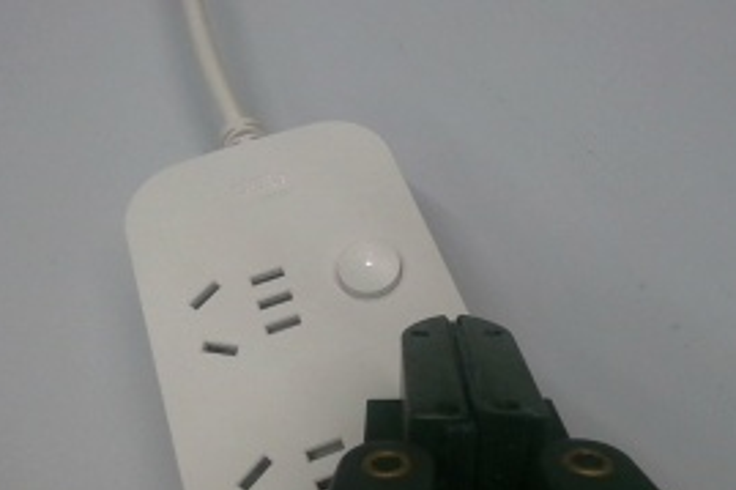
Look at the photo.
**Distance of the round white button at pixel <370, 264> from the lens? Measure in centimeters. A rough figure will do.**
13 centimeters.

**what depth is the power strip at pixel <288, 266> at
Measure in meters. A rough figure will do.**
0.13 meters.

